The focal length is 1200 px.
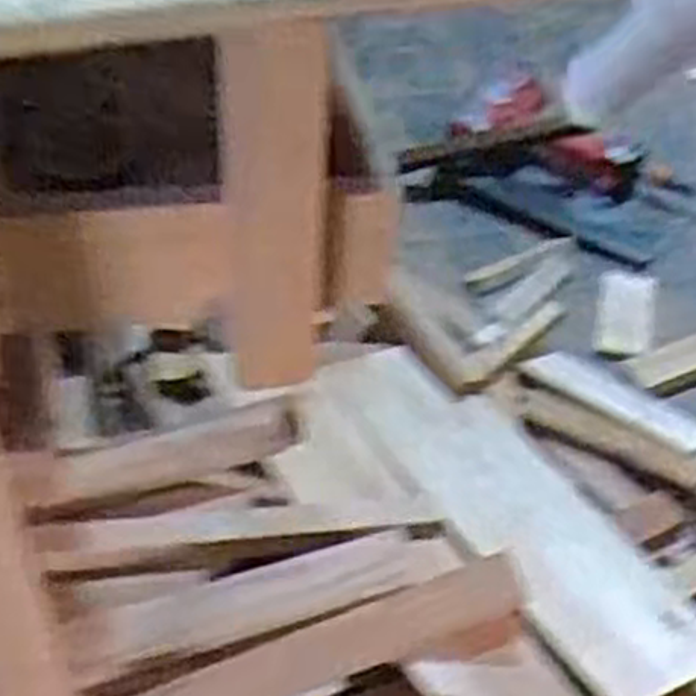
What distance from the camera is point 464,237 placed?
4.927 ft

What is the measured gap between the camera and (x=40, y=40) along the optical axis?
1.229 ft

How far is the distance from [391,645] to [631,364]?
617mm

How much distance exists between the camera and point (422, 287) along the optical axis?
56.23 inches

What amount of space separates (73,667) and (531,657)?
36.5cm

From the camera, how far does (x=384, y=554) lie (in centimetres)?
85.1

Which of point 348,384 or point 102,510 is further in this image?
point 348,384

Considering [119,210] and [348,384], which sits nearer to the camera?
[119,210]

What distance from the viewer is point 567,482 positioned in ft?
3.858

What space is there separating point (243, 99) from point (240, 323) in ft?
0.439

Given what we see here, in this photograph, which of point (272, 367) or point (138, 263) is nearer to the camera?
point (138, 263)

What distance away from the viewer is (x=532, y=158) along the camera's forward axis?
5.109ft

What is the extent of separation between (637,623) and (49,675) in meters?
0.484

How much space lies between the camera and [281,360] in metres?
0.626

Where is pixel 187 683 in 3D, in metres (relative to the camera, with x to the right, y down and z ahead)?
(-0.110, 0.231, 0.833)

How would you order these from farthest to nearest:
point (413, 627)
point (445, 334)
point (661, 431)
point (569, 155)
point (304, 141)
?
point (569, 155), point (445, 334), point (661, 431), point (413, 627), point (304, 141)

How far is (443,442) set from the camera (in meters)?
1.186

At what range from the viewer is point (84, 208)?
0.542 meters

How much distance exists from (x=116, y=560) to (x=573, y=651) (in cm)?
37.9

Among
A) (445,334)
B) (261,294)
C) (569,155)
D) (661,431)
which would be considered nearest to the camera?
(261,294)

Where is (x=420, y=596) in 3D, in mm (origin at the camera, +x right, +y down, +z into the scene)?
(51, 173, 829)

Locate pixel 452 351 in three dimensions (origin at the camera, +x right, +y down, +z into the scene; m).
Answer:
(0.117, 0.004, 1.344)

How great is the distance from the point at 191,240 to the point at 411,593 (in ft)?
1.195
